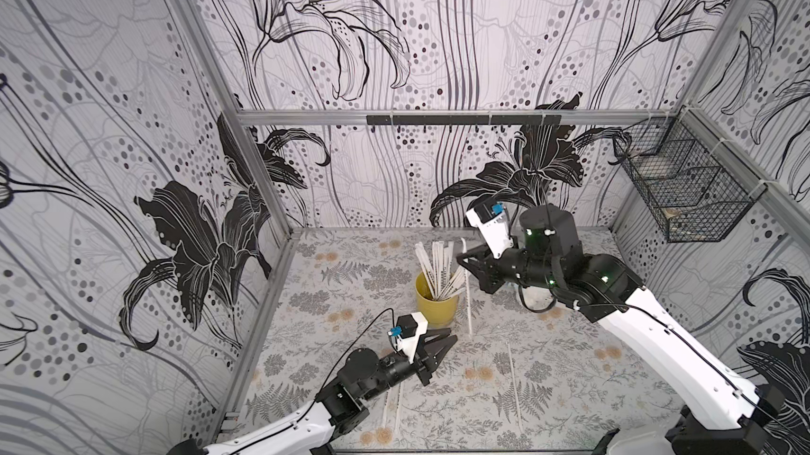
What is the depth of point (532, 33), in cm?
80.8
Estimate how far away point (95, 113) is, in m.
0.560
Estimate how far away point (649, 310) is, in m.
0.436
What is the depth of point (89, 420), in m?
0.572
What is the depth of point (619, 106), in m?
0.942
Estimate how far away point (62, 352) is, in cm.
52.0
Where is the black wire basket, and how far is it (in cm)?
(690, 178), 91.1 cm
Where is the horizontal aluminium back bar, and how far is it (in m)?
(456, 117), 0.951 m
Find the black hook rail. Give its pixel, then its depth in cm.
(370, 120), 92.1 cm
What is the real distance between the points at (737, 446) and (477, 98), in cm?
86.2
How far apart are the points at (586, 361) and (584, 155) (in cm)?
61.2
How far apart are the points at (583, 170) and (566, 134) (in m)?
0.154
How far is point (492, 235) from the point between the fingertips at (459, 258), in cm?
11.4
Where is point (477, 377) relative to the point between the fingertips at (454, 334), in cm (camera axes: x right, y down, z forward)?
7.2, 15.3, 20.0
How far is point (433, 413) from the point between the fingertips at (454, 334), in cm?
27.0
